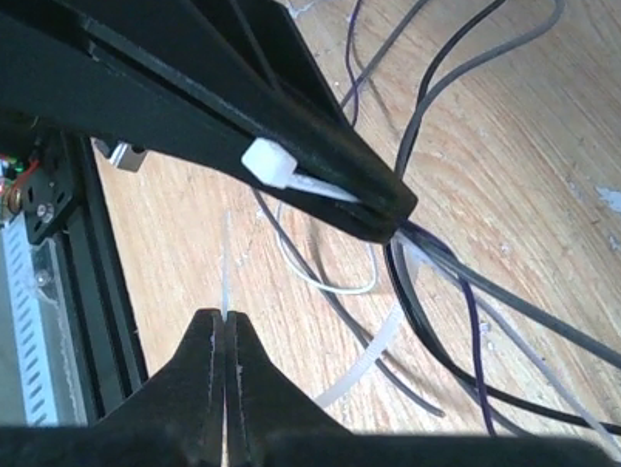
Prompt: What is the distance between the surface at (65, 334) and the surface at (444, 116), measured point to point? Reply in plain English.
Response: A straight line from the surface at (65, 334) to the surface at (444, 116) would be 29.0 cm long.

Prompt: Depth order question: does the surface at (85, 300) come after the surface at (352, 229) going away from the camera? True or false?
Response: True.

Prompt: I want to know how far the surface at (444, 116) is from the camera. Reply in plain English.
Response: The surface at (444, 116) appears at a camera distance of 26.7 cm.

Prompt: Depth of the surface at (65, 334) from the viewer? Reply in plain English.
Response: Relative to the camera, the surface at (65, 334) sits at a depth of 40.4 cm.

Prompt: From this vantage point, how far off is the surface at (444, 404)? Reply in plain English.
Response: The range from the camera to the surface at (444, 404) is 23.7 cm.

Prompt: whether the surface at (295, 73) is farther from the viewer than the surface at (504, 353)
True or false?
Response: False.

